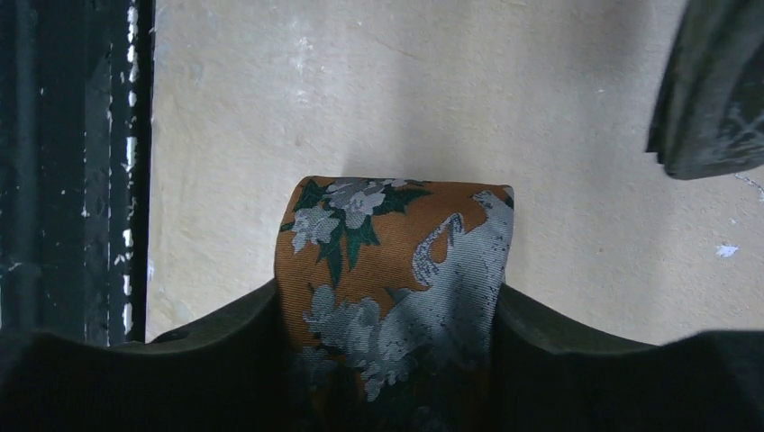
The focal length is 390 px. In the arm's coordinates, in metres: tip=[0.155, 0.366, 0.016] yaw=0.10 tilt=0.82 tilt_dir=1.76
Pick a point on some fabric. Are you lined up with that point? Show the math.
Fabric: at (394, 245)
Going straight down, the gripper lands at: (385, 262)
Offset right in the image ~ 0.007 m
Offset up in the image ~ 0.014 m
Image right, in the arm's axes = (cos(yaw), sin(yaw)) = (cos(0.10), sin(0.10)) = (0.995, 0.100)
Image up, in the arm's axes = (-sin(yaw), cos(yaw)) = (-0.100, 0.995)
Move = offset right * image right + offset up * image up = 0.007 * (0.995, 0.100) + 0.014 * (-0.100, 0.995) = (0.006, 0.015) m
Target = tip + move = (0.155, 0.366) + (0.006, 0.015) = (0.161, 0.381) m
Distance to move = sqrt(0.006**2 + 0.015**2) = 0.016 m
Lined up (within 0.02 m)? 0.016 < 0.02, so yes
